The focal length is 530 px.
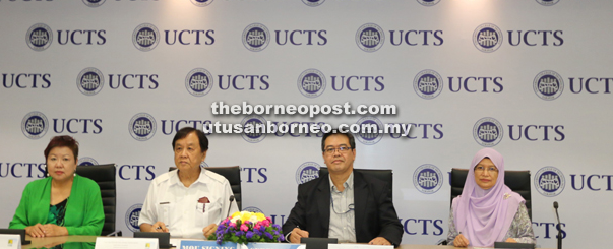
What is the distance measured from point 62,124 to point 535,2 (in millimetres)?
3992

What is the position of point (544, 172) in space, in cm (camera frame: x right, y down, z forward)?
(184, 37, 409)

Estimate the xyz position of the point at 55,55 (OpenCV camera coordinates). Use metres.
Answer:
(-2.14, -0.59, 4.50)

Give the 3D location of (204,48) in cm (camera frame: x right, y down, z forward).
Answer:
(-84, -63, 437)

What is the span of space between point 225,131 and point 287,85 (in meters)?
0.62

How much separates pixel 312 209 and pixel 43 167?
2713 millimetres

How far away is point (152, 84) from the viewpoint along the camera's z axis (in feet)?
14.4

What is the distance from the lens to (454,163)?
4.13 meters

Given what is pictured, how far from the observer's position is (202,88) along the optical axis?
4341 millimetres

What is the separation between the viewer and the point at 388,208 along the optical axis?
9.46 ft

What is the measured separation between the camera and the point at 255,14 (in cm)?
437

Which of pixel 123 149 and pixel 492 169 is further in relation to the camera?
pixel 123 149

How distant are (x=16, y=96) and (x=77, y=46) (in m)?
0.68

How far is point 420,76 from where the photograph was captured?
4.21 metres

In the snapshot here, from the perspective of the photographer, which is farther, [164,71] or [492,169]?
[164,71]

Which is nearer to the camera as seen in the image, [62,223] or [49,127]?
[62,223]

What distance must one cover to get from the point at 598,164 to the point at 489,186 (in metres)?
1.50

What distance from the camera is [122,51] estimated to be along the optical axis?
4.45 meters

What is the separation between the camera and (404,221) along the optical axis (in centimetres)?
416

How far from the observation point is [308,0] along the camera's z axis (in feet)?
14.3

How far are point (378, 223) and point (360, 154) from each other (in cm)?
134
